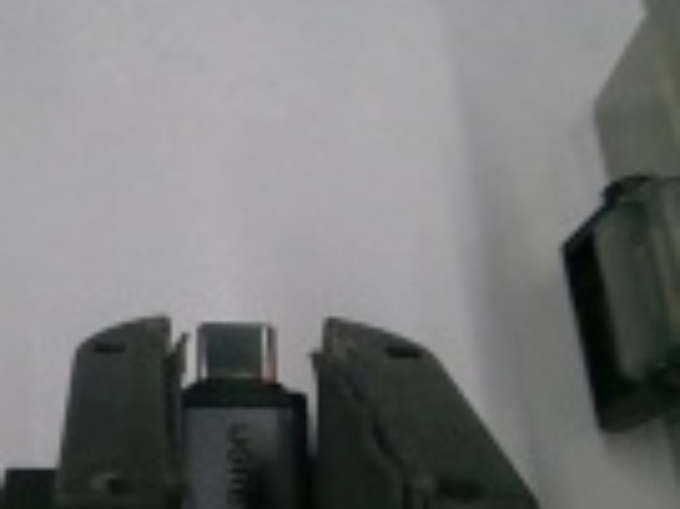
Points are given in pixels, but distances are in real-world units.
The point at 324,78 from the point at 591,264, distance? Tell me briefly.
That's roughly 2.0 inches.
From the point at 224,456, how far is the point at 309,289? Tell me briefly.
My estimate is 3.0 inches.
Straight-line distance, the point at 168,289 to the point at 229,264? Tell me briefly.
approx 0.4 inches
